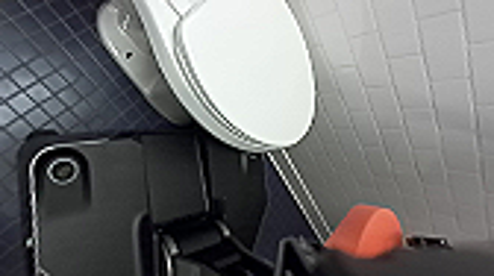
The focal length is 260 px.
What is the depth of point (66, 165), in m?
0.578
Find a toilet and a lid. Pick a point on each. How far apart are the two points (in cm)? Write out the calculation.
Toilet: pixel (210, 54), depth ≈ 55.1 cm
Lid: pixel (239, 42), depth ≈ 59.8 cm
Gap in the image plane ≈ 7.5 cm
Depth gap = 59.8 − 55.1 = 4.7 cm
Straight-line distance = √(gap in the image plane² + depth gap²) = √(7.5² + 4.7²) = 8.9 cm
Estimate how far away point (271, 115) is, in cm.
67.4
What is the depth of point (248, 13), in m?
0.611
